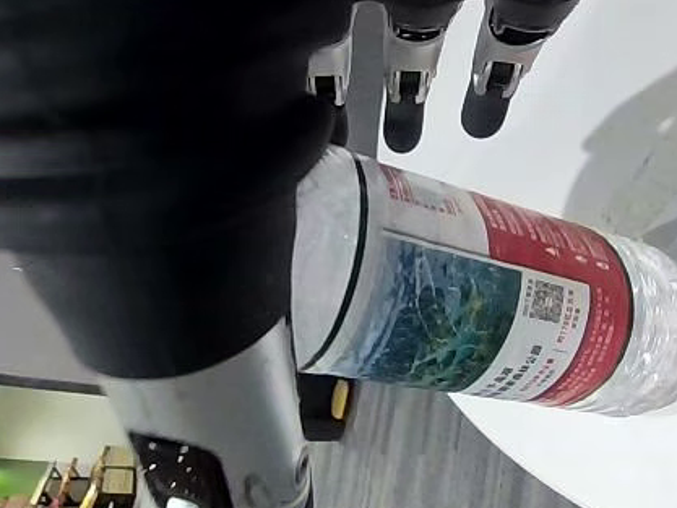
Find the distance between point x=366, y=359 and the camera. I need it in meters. 0.111 meters
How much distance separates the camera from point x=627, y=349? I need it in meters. 0.130 meters
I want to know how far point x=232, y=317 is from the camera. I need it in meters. 0.061 meters
